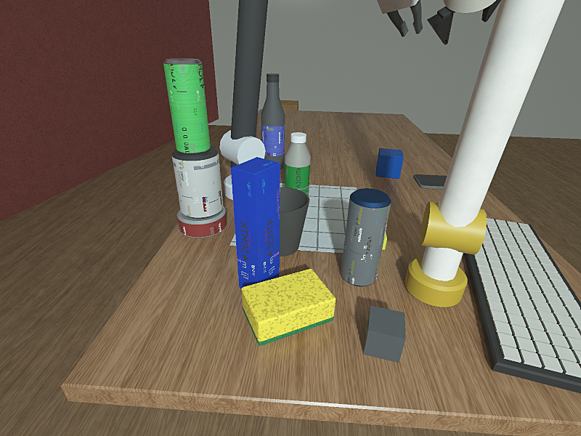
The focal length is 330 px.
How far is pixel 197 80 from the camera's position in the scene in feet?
1.53

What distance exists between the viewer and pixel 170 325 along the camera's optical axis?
0.40m

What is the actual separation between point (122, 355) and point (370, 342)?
0.901 ft

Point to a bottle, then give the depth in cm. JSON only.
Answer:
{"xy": [273, 122], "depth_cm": 79.8}

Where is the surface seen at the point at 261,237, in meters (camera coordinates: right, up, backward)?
(-0.036, -0.024, -0.405)

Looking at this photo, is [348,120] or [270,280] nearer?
[270,280]

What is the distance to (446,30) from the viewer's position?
54.2 cm

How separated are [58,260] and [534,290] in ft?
7.74

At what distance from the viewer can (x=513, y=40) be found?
0.27 meters

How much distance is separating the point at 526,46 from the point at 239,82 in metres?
0.46

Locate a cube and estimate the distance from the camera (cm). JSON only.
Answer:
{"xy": [389, 163], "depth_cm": 81.5}

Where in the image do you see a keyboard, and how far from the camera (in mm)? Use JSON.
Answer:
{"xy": [526, 307], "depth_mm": 417}

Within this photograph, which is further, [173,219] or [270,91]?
[173,219]

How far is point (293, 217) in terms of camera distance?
48.5 cm

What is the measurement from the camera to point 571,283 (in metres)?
0.49

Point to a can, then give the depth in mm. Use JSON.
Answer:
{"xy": [198, 183], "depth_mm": 525}

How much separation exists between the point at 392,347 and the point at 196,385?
20.9 centimetres

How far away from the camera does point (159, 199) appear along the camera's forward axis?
2.77 m

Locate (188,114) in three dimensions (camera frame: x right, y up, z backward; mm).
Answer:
(-150, 152, -480)

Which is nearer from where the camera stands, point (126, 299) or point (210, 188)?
point (126, 299)

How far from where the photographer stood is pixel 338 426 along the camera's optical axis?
1.19m
